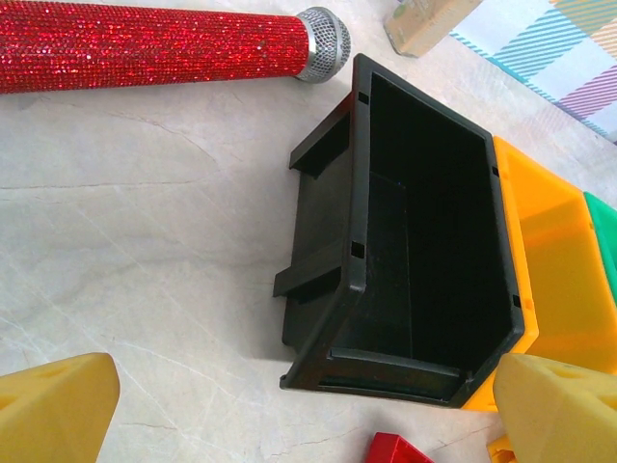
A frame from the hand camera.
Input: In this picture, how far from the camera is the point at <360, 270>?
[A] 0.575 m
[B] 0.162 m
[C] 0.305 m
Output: B
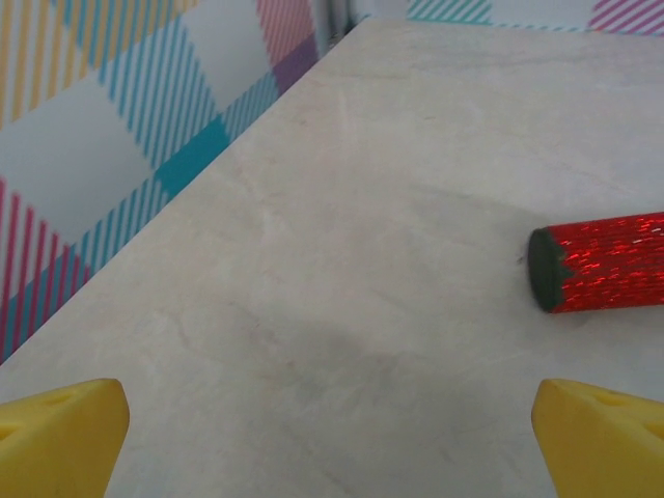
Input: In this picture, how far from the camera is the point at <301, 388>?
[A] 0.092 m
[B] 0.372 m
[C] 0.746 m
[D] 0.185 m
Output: D
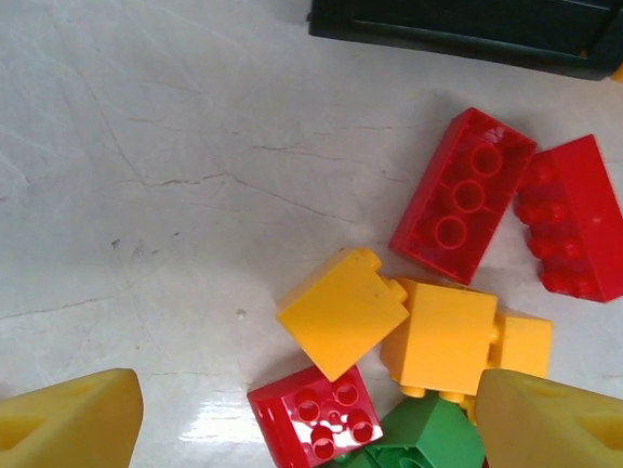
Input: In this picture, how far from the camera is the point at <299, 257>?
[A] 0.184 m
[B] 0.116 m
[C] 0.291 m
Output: A
